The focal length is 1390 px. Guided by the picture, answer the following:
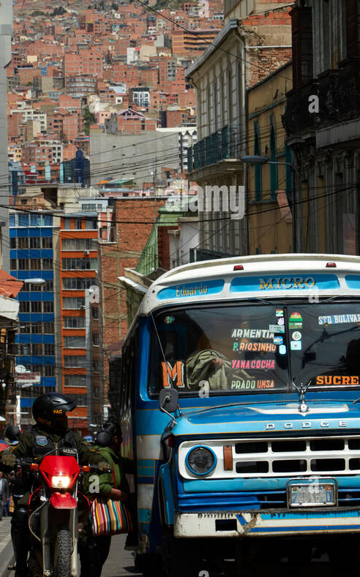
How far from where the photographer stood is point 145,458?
36.2 ft

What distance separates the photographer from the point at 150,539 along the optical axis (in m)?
10.9

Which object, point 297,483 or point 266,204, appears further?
point 266,204

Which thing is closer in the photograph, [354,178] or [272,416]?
[272,416]

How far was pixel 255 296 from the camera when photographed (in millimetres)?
10729

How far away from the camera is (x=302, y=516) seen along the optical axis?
31.0 feet

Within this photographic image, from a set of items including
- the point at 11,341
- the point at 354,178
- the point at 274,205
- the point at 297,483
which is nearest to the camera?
the point at 297,483

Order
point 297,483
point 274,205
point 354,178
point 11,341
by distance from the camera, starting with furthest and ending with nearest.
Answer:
point 11,341
point 274,205
point 354,178
point 297,483

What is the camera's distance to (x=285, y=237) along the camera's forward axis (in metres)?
40.5

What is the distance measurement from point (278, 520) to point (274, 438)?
55 centimetres

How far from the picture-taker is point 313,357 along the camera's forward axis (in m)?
10.5

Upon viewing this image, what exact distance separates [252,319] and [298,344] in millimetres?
409

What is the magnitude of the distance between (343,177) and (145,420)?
69.5ft

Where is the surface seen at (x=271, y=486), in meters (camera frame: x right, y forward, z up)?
(0.62, 9.48, -1.34)

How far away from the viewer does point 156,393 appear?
432 inches

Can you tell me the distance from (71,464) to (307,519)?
5.44 ft

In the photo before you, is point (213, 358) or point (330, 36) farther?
point (330, 36)

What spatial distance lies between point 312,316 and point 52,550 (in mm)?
2674

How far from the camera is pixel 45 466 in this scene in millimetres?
9636

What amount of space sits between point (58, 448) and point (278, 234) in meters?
32.1

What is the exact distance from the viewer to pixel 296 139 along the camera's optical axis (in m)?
35.8

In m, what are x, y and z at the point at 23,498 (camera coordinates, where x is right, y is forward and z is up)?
(-1.12, 10.08, -1.50)

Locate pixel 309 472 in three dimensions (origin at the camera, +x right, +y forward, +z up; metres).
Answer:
(0.88, 9.47, -1.25)
